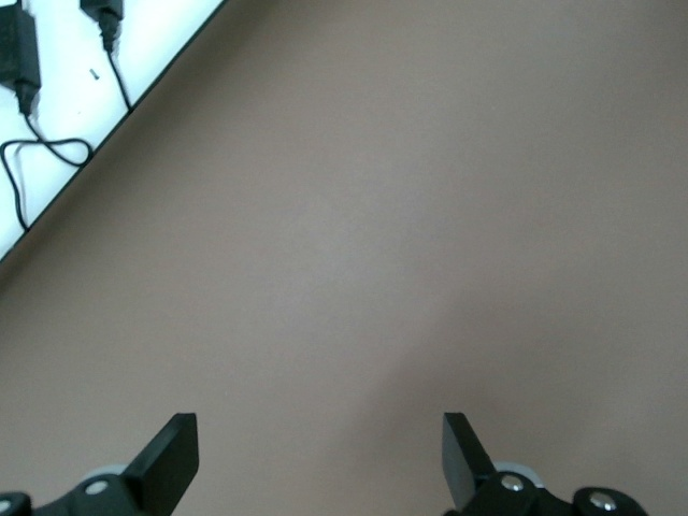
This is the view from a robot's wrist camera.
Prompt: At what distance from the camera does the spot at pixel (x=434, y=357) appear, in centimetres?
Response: 48.2 cm.

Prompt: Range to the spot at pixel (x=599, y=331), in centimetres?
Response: 46.0 cm.

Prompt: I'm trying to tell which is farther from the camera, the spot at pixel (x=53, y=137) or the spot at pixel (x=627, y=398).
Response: The spot at pixel (x=53, y=137).

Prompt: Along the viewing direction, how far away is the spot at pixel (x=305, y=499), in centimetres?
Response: 48.8 cm.

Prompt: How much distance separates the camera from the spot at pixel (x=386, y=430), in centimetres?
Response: 48.3 cm.

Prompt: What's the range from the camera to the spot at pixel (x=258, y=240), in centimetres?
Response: 51.6 cm.

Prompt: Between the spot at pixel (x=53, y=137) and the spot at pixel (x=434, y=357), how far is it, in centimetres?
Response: 54.7 cm.

